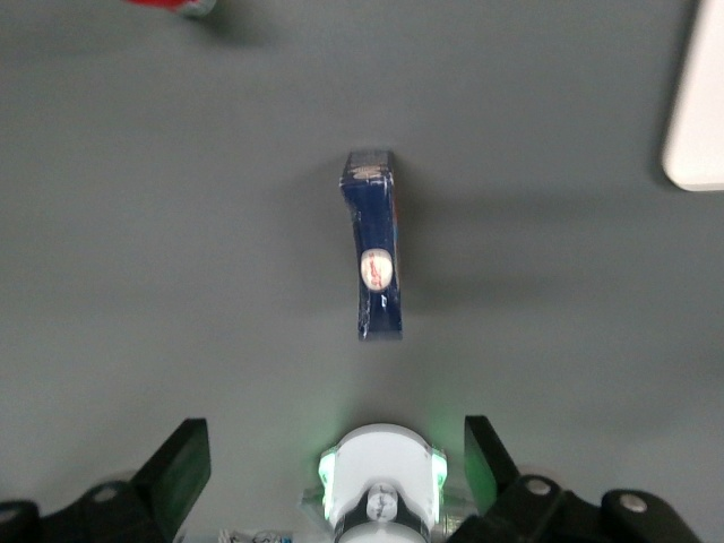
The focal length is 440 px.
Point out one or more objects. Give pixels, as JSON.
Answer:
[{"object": "box", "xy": [375, 243]}]

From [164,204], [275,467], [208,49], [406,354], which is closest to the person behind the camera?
[208,49]

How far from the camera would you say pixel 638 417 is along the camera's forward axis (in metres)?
0.60

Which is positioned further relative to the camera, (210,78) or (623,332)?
(623,332)

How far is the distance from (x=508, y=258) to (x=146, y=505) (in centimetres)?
45.2

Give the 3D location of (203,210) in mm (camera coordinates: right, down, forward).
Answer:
(-182, -74, 490)

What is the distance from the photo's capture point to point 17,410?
2.122 ft

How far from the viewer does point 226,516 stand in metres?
0.73

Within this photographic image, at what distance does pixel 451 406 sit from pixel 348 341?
0.580 feet

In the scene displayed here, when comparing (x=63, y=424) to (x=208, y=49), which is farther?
(x=63, y=424)

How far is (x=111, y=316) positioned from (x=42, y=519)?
525 millimetres

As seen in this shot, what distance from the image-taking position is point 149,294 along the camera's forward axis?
547 millimetres

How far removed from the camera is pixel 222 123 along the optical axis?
1.450 feet

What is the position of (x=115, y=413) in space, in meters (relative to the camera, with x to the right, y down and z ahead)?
(-0.366, 0.200, 0.640)

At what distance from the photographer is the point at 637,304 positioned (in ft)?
1.71

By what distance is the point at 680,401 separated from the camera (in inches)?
23.04

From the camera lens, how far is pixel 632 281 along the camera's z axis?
506mm

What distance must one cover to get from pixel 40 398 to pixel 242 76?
21.94 inches
